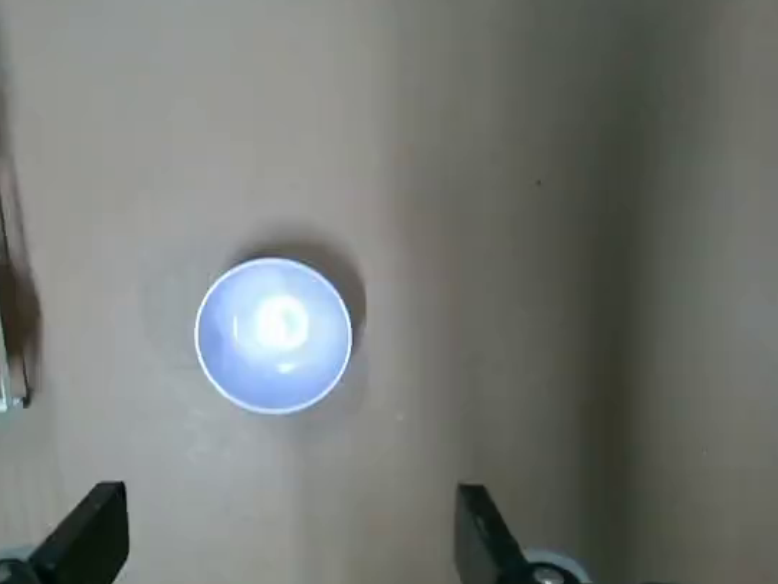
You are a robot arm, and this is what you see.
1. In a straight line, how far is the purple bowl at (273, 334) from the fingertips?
0.370 meters
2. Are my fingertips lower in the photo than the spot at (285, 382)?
yes
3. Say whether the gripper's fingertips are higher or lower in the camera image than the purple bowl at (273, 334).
lower
